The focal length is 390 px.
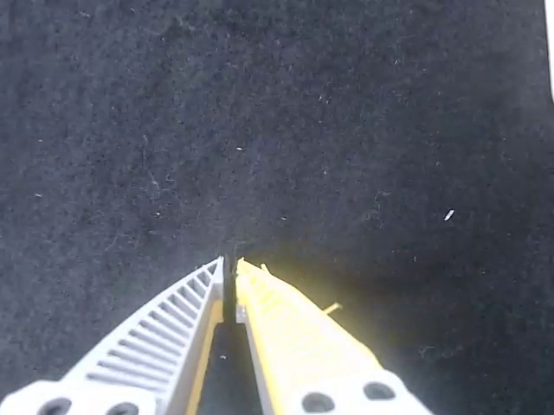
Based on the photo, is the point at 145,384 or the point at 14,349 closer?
the point at 145,384

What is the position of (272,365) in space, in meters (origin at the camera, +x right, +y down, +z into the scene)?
(0.001, 0.035, 0.084)

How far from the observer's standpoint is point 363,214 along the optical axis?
0.457 feet

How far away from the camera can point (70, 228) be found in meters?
0.139

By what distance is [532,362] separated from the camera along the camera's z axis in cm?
13.5

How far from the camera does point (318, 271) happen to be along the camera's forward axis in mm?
138

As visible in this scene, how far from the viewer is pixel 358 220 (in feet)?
0.456

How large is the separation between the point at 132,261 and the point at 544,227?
14.5 cm

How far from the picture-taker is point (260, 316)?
0.331ft

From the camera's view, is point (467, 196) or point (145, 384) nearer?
point (145, 384)

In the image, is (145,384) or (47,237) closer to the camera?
(145,384)

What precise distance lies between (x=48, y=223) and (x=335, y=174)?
10.2cm

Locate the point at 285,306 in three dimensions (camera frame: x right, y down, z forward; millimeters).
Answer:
(5, 27, 103)

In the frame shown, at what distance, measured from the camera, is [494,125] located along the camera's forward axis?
0.141 metres

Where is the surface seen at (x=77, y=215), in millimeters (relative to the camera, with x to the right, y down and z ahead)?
(-66, 5, 139)

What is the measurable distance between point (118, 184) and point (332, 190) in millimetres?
76

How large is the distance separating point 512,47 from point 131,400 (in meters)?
0.163

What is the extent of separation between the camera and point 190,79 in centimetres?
14.2

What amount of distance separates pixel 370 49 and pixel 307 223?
0.067 m

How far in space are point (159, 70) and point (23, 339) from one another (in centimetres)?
10.6

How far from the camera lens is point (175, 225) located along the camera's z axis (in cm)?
13.9
